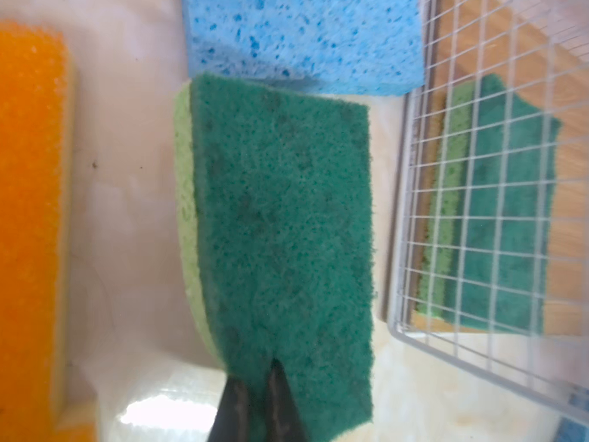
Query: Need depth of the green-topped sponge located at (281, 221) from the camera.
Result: 8.9 centimeters.
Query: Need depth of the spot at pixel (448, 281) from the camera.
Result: 15.8 centimeters.
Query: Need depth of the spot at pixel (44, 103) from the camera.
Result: 7.4 centimeters.
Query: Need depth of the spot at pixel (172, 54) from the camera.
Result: 11.0 centimeters.
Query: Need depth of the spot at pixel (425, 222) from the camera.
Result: 16.9 centimeters.
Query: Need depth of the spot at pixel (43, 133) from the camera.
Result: 7.4 centimeters.
